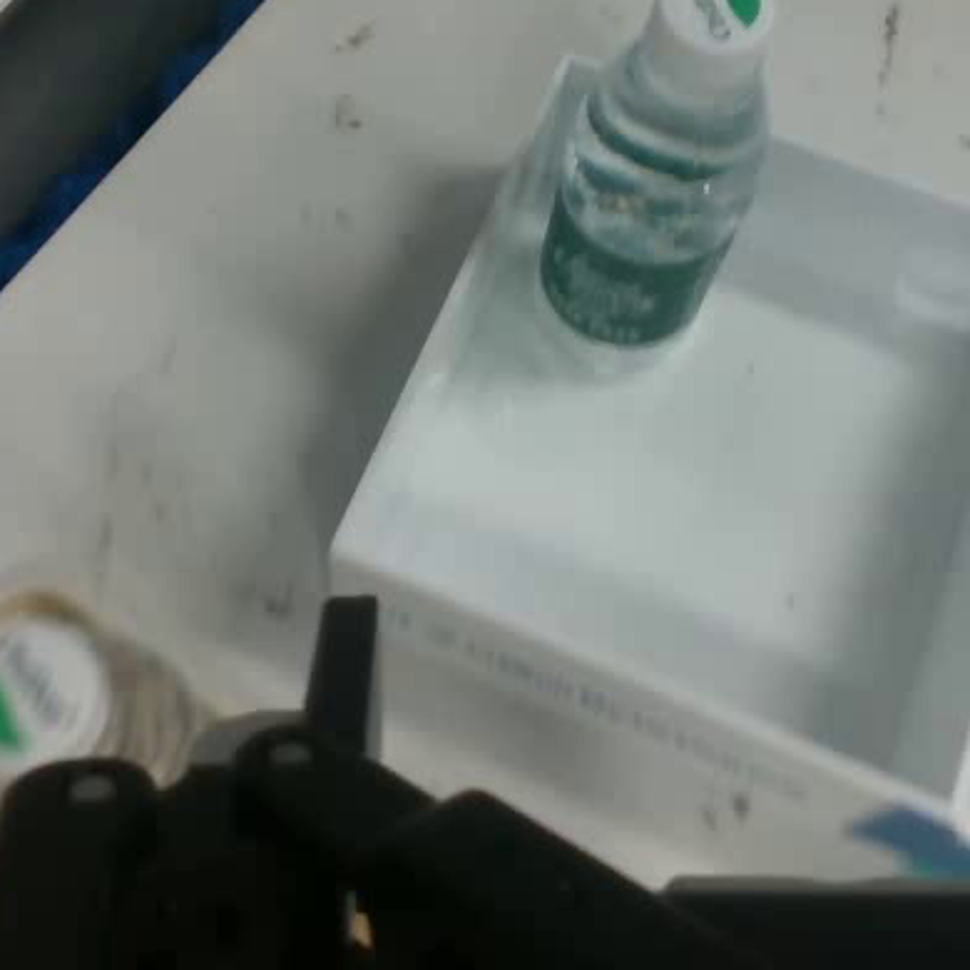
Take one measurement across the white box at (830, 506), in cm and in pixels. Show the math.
Real size ≈ 22.6 cm
Opposite edges: (708, 823), (948, 204)
Size in pixels = √((948 - 708)² + (823 - 204)²) = 664 px
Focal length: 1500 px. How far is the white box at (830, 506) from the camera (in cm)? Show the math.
Depth = focal length · real size / size in pixels = 1500 · 22.6 / 664 = 51.1 cm
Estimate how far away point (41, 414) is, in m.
0.545
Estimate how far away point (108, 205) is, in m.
0.582
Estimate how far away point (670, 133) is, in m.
0.430
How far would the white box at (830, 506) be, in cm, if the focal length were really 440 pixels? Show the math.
Depth = focal length · real size / size in pixels = 440 · 22.6 / 664 = 15.0 cm
